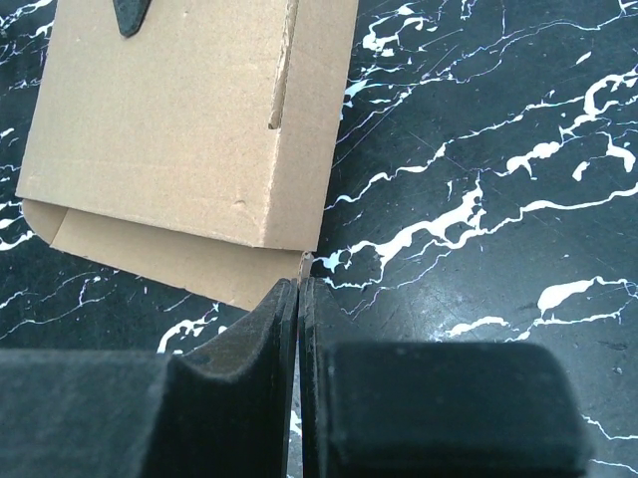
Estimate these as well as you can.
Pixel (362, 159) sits 0.223 meters from the camera.
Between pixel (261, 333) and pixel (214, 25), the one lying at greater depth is pixel (214, 25).
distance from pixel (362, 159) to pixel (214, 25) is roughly 0.101 meters
